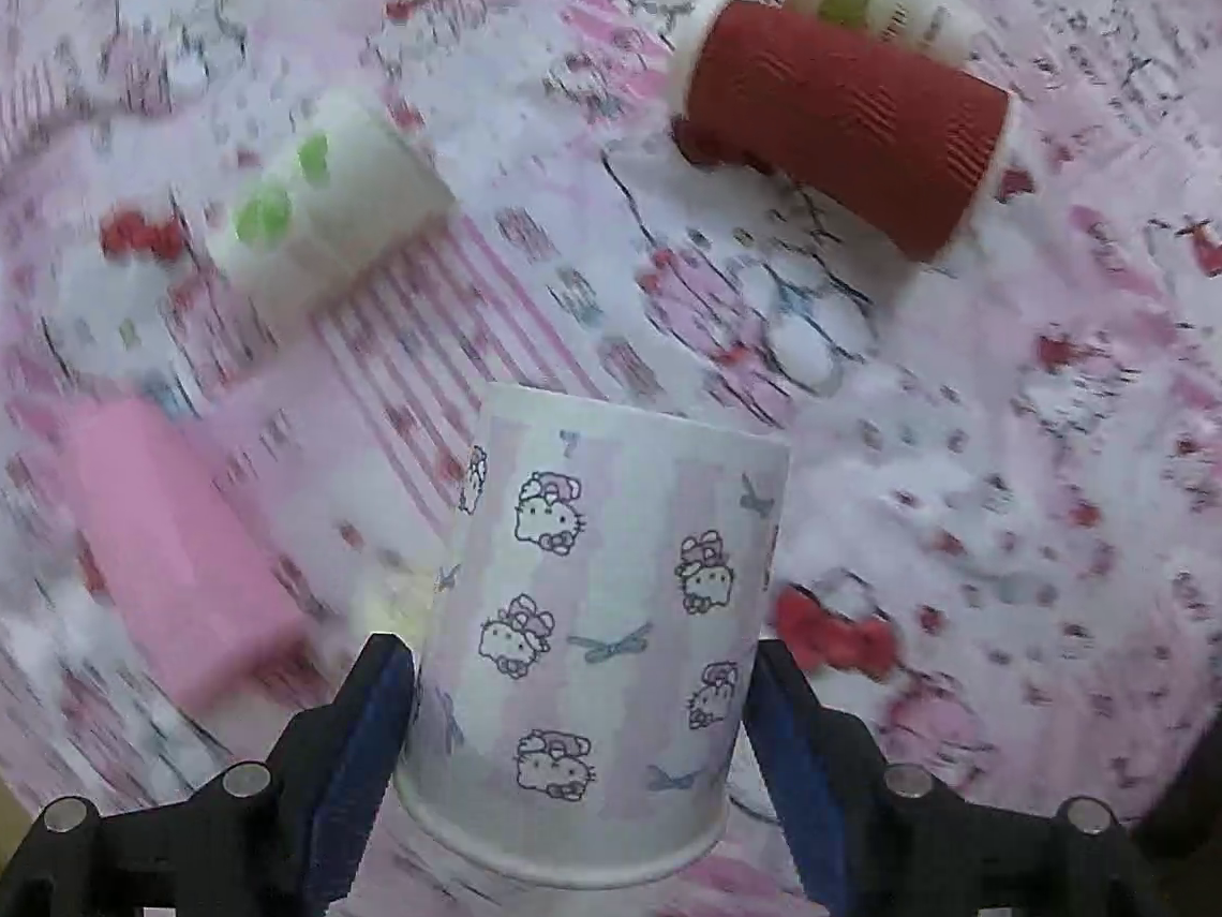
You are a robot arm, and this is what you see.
> If I tell a helper to swap the pink block at (175,557) with the Hello Kitty cup, in which direction would they carry the pink block at (175,557) across the image, left or right?
Right
> Which would a tape measure from the camera show a bigger reading for, the Hello Kitty cup or the pink block at (175,557)?
The pink block
> Which should a helper touch first if told to work through the objects from right to left in this photo, the pink block at (175,557) or the Hello Kitty cup?
The Hello Kitty cup
> Assuming identical actual sizes, which would cover fewer pixels: the Hello Kitty cup or the pink block at (175,557)?
The pink block
